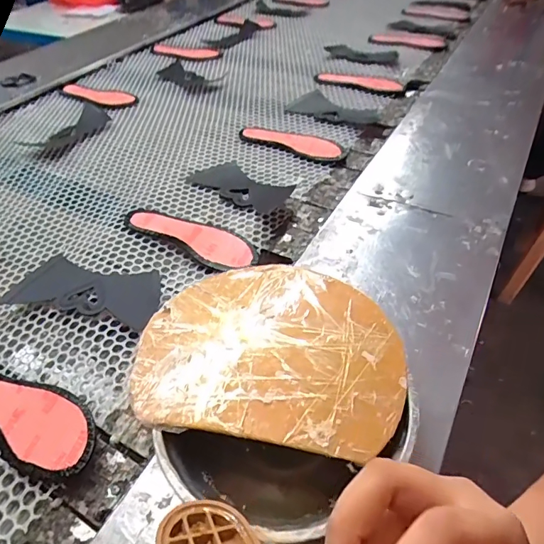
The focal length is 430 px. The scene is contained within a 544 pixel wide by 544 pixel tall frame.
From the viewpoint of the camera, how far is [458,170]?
0.71 meters

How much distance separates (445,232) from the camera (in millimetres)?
608

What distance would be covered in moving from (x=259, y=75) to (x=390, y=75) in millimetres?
342

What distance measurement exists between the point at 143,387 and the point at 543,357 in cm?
167.0

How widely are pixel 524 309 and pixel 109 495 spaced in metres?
1.49

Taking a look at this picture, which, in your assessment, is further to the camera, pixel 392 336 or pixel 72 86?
pixel 72 86

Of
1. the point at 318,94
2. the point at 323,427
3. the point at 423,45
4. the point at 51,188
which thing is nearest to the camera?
the point at 323,427

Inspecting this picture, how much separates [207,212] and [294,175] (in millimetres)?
177

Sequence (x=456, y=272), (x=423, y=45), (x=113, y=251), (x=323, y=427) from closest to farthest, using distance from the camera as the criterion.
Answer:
(x=323, y=427) → (x=456, y=272) → (x=113, y=251) → (x=423, y=45)

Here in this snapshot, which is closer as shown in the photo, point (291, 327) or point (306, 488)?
point (306, 488)

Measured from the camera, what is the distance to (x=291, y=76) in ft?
3.68

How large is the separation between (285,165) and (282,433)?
1.847 ft

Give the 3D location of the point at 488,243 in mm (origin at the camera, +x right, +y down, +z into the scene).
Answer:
(298, -39, 594)

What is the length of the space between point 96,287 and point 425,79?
0.91 metres

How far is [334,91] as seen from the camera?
102.7 cm

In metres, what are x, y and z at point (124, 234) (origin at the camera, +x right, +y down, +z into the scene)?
(-0.223, -0.057, 0.656)

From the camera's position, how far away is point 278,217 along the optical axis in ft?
2.27

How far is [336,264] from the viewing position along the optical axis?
57.4cm

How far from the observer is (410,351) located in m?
0.47

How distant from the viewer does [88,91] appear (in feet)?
3.50

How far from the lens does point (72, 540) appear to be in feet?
1.26

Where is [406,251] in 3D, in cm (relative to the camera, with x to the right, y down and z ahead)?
(18.1, -2.7, 58.1)

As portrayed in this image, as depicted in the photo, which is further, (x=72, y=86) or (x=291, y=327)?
(x=72, y=86)
